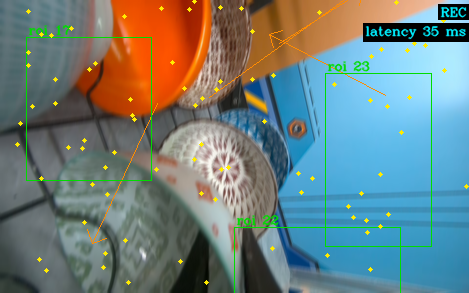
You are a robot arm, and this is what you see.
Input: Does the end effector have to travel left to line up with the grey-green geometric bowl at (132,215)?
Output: yes
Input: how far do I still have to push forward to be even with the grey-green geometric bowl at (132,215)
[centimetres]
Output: Approximately 2.2 centimetres.
